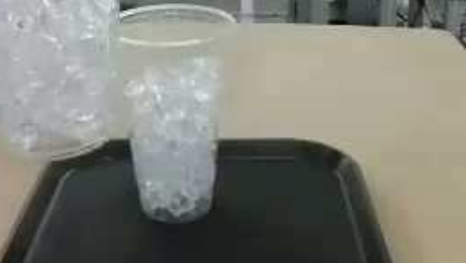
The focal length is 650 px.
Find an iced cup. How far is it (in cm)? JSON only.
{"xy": [156, 86], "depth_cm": 43.1}
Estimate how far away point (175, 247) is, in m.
0.46
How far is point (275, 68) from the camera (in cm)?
75.9
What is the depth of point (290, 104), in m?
0.67
